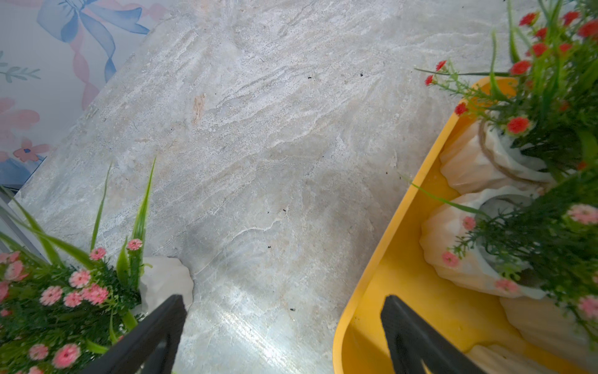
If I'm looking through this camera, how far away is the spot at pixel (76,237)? 31.3 cm.
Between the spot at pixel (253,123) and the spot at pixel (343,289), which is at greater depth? The spot at pixel (253,123).
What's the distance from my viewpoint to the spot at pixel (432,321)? 23.7 cm.
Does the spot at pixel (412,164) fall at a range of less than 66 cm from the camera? Yes.
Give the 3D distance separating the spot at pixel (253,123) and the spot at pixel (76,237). 30.9 cm.
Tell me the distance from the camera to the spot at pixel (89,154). 35.1 cm.
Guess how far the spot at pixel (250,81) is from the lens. 35.4 cm.
